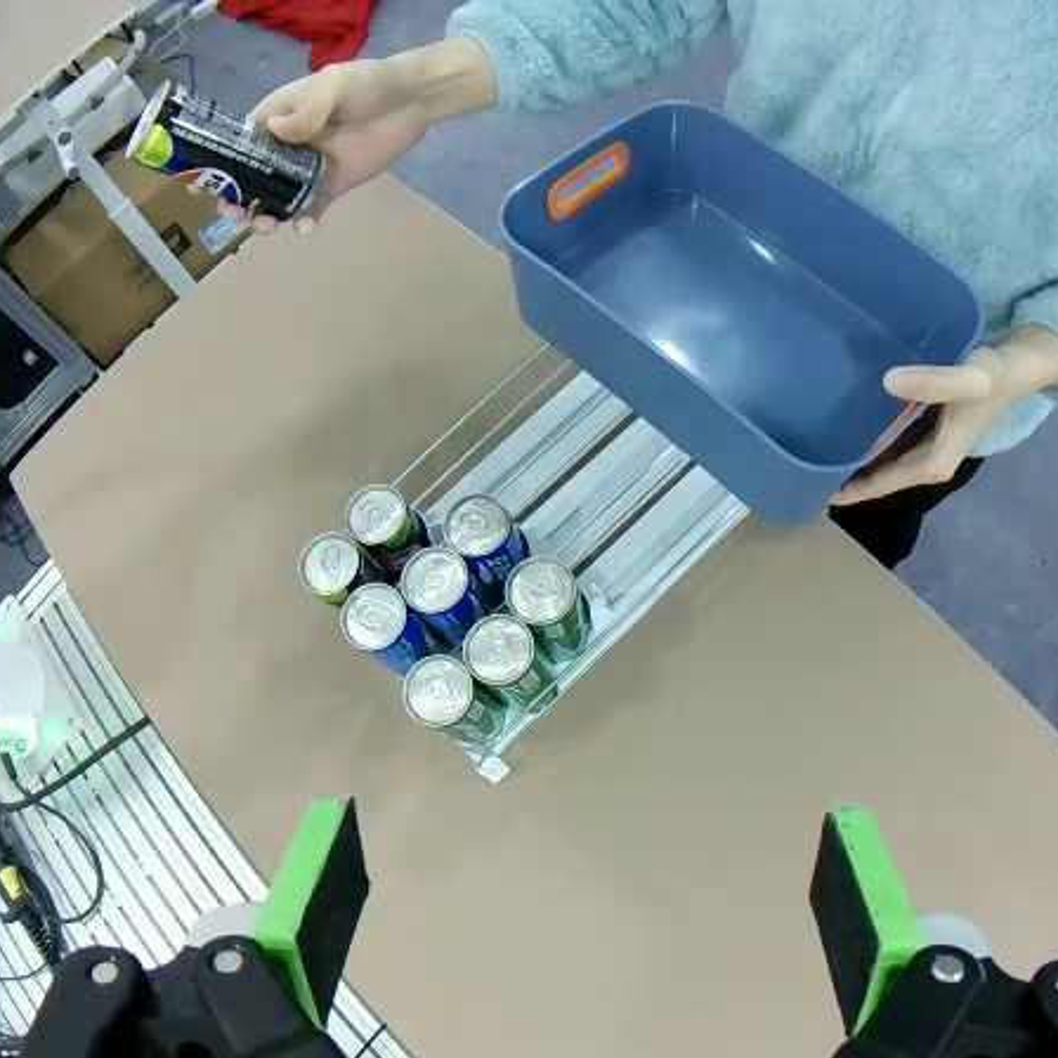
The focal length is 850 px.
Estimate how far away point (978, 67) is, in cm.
41.5
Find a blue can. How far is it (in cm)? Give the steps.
Position in the image: (379, 624)
Endpoints: (361, 648), (409, 610)
Apparent span = √((409 − 361)² + (648 − 610)²) = 61 px
Actual span ≈ 4.6 cm
Depth = focal length × actual span ÷ apparent span = 850 × 4.6 ÷ 61 = 64.1 cm
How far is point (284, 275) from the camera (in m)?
0.91
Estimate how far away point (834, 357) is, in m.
0.56
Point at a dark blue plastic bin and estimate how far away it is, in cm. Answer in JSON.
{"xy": [700, 270], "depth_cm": 59.6}
